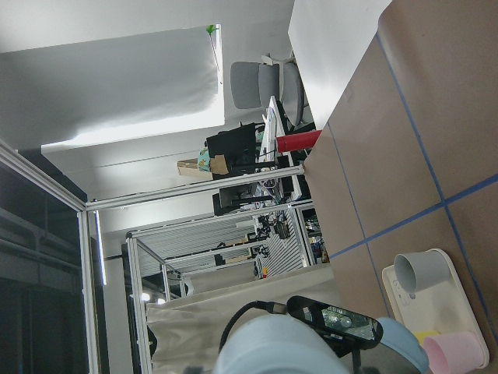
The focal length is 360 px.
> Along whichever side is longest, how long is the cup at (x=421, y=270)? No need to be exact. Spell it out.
nine centimetres
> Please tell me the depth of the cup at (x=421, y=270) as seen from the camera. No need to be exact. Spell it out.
sixty-six centimetres
